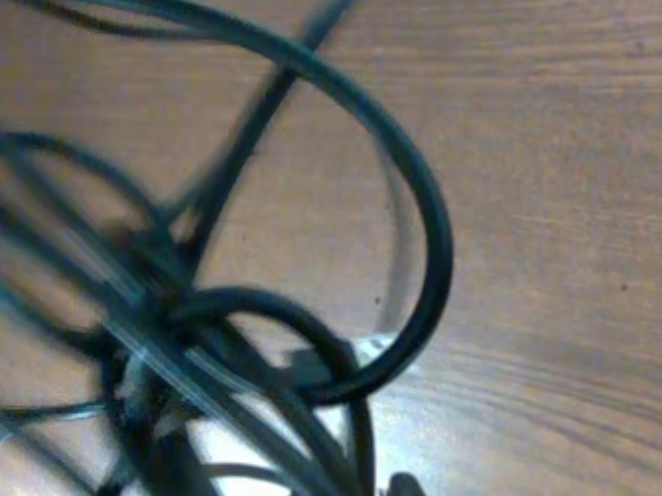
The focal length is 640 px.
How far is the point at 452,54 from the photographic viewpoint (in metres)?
0.332

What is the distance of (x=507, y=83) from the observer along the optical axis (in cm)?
31.2

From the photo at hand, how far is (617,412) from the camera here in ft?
0.896

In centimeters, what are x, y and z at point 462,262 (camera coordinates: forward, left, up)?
(32.5, -6.8, -0.8)

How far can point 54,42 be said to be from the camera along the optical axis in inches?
23.27

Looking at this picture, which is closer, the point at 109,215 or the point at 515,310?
the point at 515,310

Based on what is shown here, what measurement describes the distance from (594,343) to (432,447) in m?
0.105

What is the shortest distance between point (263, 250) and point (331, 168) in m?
0.075

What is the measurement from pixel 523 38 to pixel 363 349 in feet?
0.610

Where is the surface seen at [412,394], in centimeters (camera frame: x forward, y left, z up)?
(34.1, -4.5, -7.9)

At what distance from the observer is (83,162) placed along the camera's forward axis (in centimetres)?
55.6

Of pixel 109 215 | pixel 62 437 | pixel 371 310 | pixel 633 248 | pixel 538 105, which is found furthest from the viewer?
pixel 62 437

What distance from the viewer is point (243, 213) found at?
1.410ft

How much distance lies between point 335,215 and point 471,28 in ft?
0.420

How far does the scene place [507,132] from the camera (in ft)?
1.020

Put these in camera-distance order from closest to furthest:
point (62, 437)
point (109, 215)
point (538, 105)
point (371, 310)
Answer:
point (538, 105) < point (371, 310) < point (109, 215) < point (62, 437)

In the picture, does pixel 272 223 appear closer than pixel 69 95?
Yes

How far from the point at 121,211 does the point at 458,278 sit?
30.1cm

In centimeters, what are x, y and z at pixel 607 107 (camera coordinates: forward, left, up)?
(28.0, -12.5, 6.3)

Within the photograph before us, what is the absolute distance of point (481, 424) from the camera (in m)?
0.315

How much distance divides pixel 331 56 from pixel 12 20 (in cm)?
41.4

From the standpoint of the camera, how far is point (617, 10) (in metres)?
0.278
